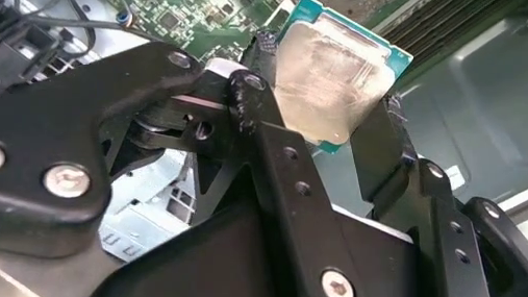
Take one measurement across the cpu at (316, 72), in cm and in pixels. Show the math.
Actual size ~ 4.0 cm
Opposite edges: (277, 50), (374, 105)
Apparent size = sqrt((374 - 277)**2 + (105 - 50)**2) = 112 px
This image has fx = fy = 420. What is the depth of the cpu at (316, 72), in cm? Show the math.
Depth = focal length * actual size / apparent size = 420 * 4.0 / 112 = 15.0 cm
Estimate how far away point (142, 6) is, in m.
0.30
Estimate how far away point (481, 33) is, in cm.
30.8
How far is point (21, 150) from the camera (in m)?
0.06
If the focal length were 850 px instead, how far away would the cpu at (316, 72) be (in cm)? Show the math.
Depth = focal length * actual size / apparent size = 850 * 4.0 / 112 = 30.4 cm
